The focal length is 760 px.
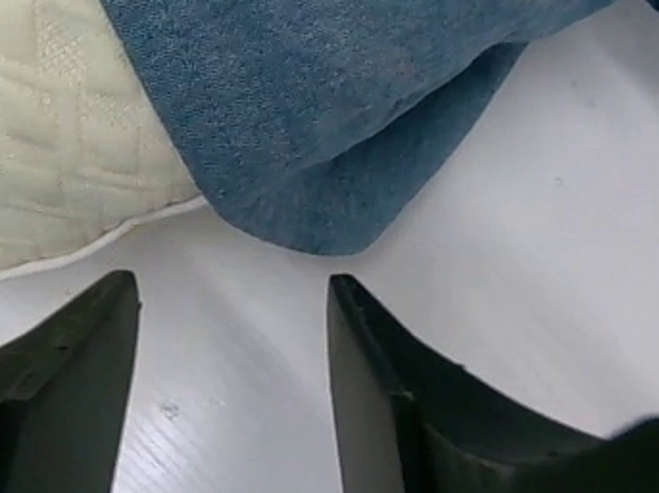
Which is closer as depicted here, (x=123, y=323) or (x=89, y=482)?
(x=89, y=482)

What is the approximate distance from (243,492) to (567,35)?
166 mm

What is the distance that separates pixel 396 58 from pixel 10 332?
0.468 ft

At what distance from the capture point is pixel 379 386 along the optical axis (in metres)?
0.091

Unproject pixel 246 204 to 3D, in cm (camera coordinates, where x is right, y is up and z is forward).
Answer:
(-1.7, 0.9, 15.0)

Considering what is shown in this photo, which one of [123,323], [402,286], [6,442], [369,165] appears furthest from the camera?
[402,286]

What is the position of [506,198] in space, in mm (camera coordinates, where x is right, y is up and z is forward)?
(51, 14, 226)

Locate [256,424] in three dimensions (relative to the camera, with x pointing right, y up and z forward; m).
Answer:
(-0.022, -0.053, 0.231)

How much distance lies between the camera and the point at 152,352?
221mm

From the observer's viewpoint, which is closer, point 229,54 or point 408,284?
point 229,54

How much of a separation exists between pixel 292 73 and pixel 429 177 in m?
0.087

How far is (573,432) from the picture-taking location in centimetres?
8.0

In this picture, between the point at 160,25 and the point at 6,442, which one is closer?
the point at 6,442

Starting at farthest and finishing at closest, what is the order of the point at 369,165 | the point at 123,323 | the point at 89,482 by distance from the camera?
the point at 369,165, the point at 123,323, the point at 89,482

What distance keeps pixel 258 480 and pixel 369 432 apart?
15.4 centimetres

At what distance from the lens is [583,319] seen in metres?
0.238

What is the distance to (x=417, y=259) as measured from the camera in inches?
8.92

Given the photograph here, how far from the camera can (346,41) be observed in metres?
0.127

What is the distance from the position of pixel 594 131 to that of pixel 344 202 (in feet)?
0.283

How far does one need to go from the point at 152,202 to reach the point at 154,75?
2.8 centimetres

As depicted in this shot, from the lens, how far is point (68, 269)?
0.692 feet

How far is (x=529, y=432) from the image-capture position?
0.076 m

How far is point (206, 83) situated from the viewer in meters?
0.125
